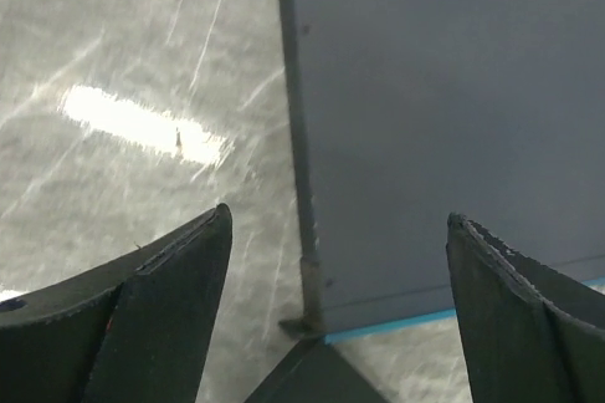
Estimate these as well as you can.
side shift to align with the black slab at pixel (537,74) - 137 mm right
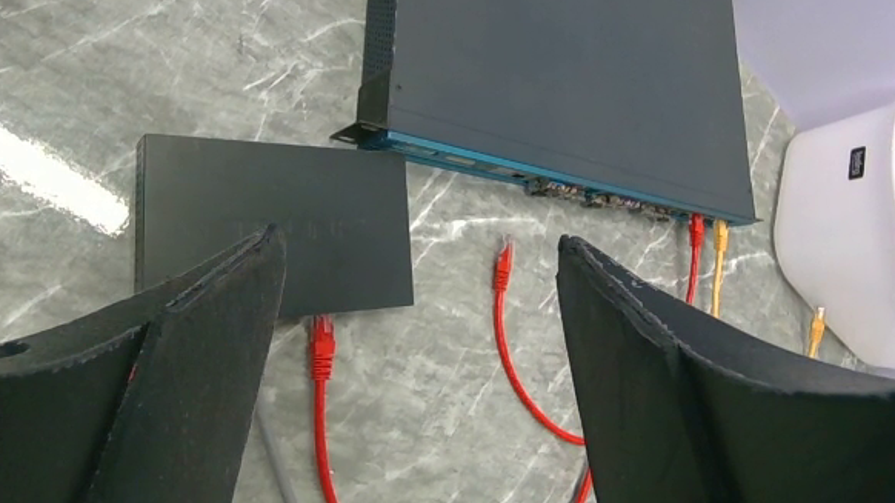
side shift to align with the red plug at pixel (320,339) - 67 mm left
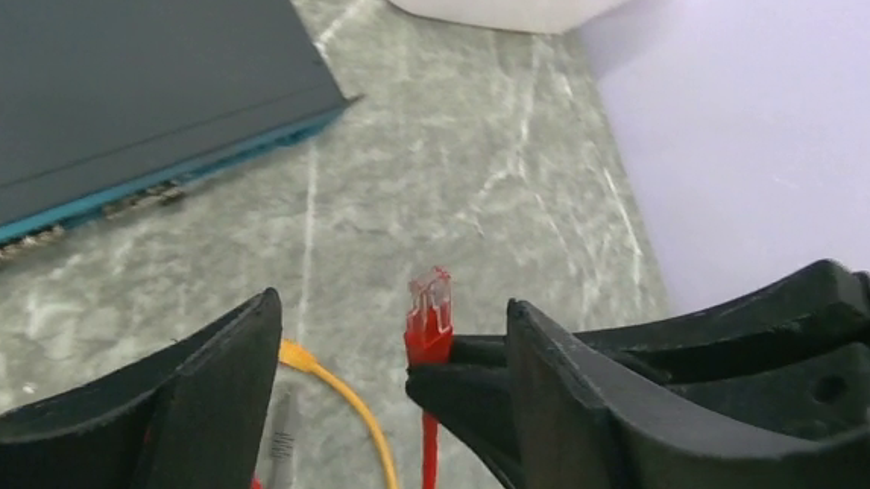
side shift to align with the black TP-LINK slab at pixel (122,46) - 147 mm left
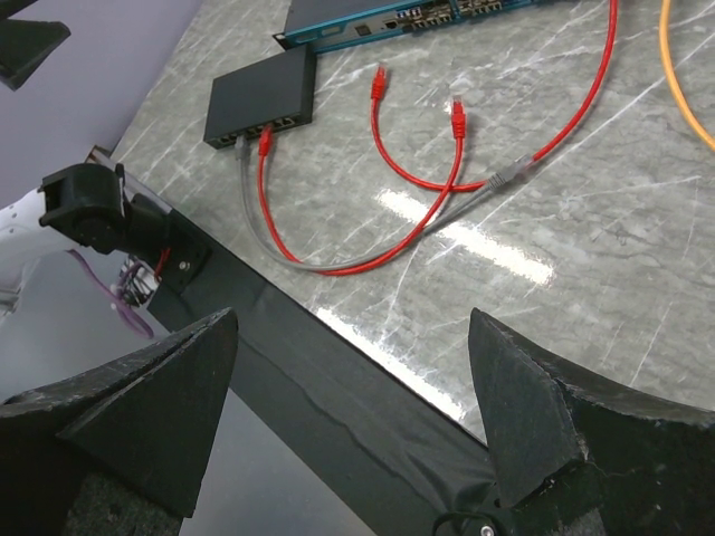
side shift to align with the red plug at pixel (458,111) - 91 mm right
